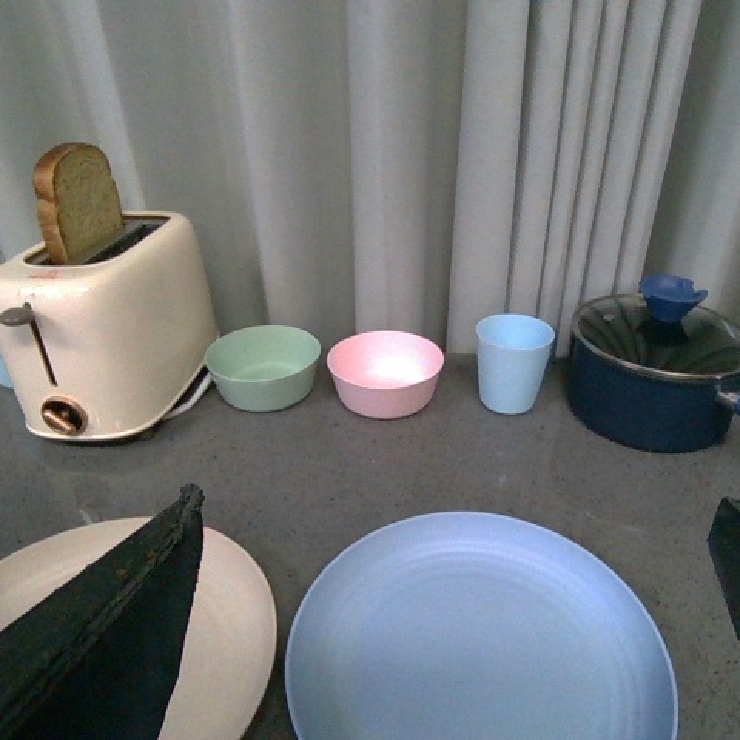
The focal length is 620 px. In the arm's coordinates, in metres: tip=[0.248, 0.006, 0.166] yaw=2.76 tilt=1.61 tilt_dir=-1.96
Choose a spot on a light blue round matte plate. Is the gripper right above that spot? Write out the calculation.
Light blue round matte plate: at (454, 625)
Going straight down, the gripper lands: below the image
Error right in the image ≈ 0.019 m
Error up in the image ≈ 0.200 m
Image right, in the arm's axes = (cos(yaw), sin(yaw)) = (cos(2.76), sin(2.76)) = (-0.928, 0.372)
Image up, in the arm's axes = (-sin(yaw), cos(yaw)) = (-0.372, -0.928)
Move = error right × image right + error up × image up = 0.019 × (-0.928, 0.372) + 0.200 × (-0.372, -0.928) = (-0.092, -0.179) m
Goal = tip + move = (0.248, 0.006) + (-0.092, -0.179) = (0.156, -0.173) m
Distance to move = √((-0.092)² + (-0.179)²) = 0.201 m
Lined up (within 0.02 m)? 0.201 ≥ 0.02, so no
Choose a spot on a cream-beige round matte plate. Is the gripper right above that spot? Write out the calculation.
Cream-beige round matte plate: at (232, 639)
Going straight down, the gripper lands: below the image
Error right in the image ≈ -0.121 m
Error up in the image ≈ 0.182 m
Image right, in the arm's axes = (cos(yaw), sin(yaw)) = (cos(2.76), sin(2.76)) = (-0.928, 0.372)
Image up, in the arm's axes = (-sin(yaw), cos(yaw)) = (-0.372, -0.928)
Move = error right × image right + error up × image up = -0.121 × (-0.928, 0.372) + 0.182 × (-0.372, -0.928) = (0.045, -0.214) m
Goal = tip + move = (0.248, 0.006) + (0.045, -0.214) = (0.293, -0.208) m
Distance to move = √(0.045² + (-0.214)²) = 0.219 m
Lined up (within 0.02 m)? 0.219 ≥ 0.02, so no
